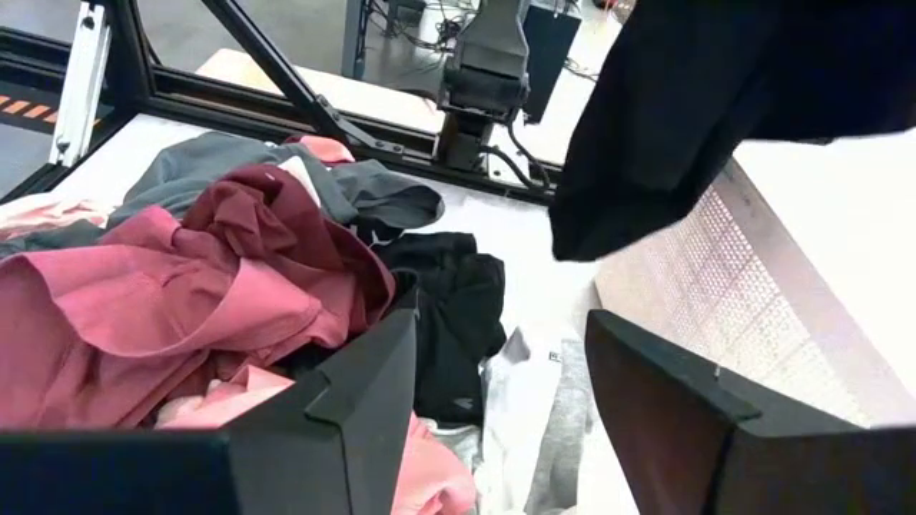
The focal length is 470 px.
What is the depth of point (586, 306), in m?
0.46
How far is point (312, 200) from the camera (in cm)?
29.1
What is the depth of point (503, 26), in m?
0.45
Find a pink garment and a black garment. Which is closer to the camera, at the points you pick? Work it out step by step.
Pink garment: pixel (140, 314), depth ≈ 23.7 cm
Black garment: pixel (463, 273), depth ≈ 38.8 cm
Depths: 23.7 < 38.8
Closer to the camera: pink garment
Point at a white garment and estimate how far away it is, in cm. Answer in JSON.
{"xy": [523, 369], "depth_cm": 32.8}
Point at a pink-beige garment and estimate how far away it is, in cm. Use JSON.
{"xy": [43, 212], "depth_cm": 30.9}
